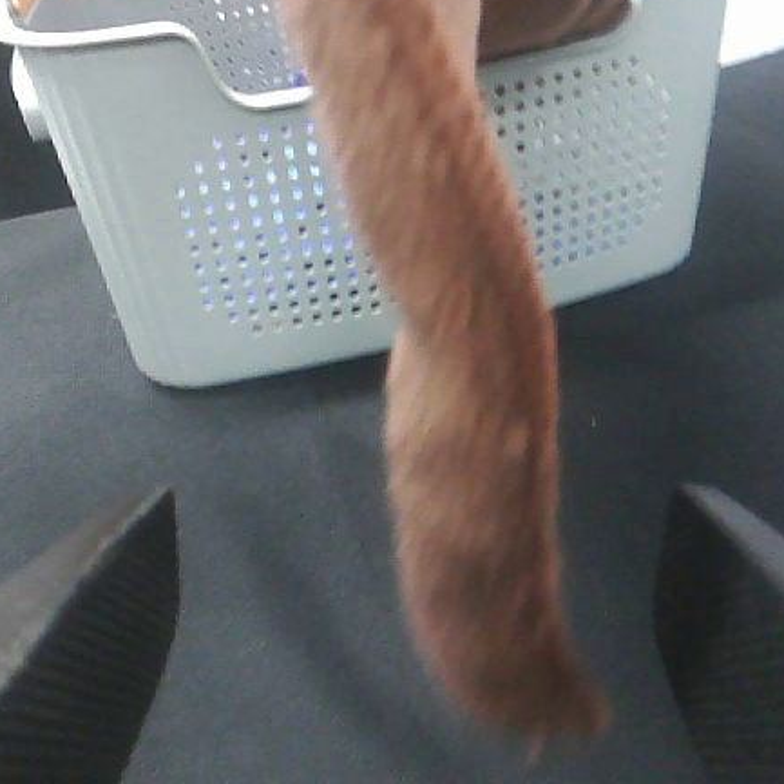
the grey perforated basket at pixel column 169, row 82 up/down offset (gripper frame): Up: 38mm
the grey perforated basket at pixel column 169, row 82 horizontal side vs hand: Left
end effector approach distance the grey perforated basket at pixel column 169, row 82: 205mm
